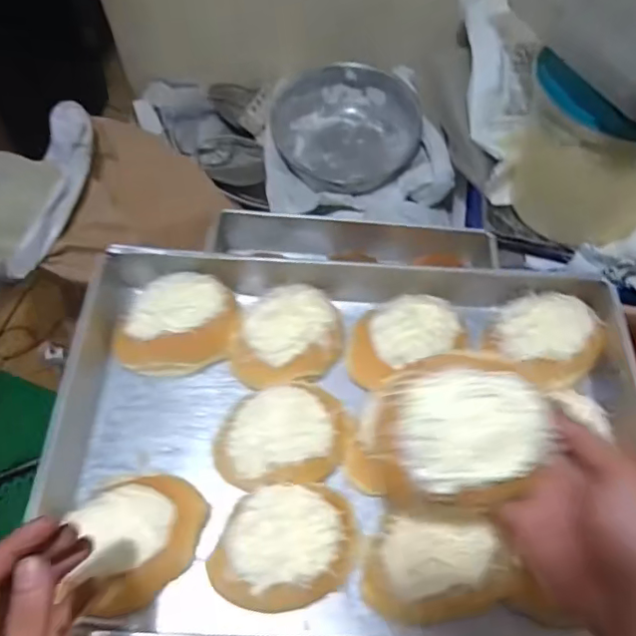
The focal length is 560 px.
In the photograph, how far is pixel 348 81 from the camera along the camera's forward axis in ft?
4.181

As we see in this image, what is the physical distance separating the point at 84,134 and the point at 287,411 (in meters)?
0.724

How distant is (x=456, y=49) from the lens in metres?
1.021

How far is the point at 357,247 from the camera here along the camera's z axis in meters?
0.694

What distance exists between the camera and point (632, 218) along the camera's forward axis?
0.923 meters

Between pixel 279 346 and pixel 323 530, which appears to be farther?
pixel 279 346

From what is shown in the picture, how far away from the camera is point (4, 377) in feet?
4.992

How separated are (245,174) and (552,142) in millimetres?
623

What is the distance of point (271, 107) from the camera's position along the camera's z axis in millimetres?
1207

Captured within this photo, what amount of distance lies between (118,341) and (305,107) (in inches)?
35.48

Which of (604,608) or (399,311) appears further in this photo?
(399,311)

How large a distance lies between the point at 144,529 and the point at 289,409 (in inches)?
5.98

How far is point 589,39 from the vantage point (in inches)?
28.30

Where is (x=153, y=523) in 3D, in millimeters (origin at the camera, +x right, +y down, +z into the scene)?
(-131, 163, 440)

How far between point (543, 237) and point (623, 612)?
794 mm

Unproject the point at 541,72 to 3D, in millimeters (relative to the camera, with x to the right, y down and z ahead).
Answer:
(338, -372, 839)

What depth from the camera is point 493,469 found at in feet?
1.076

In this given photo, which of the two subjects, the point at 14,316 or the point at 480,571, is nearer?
the point at 480,571

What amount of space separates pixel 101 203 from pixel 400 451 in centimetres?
80.2

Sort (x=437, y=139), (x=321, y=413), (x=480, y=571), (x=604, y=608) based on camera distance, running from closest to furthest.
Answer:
(x=604, y=608)
(x=480, y=571)
(x=321, y=413)
(x=437, y=139)

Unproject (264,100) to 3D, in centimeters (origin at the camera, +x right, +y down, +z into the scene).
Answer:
(-12.6, -51.6, 131.4)

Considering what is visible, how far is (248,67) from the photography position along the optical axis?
1470 millimetres

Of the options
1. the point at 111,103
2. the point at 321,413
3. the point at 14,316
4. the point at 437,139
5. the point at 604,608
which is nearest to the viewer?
the point at 604,608
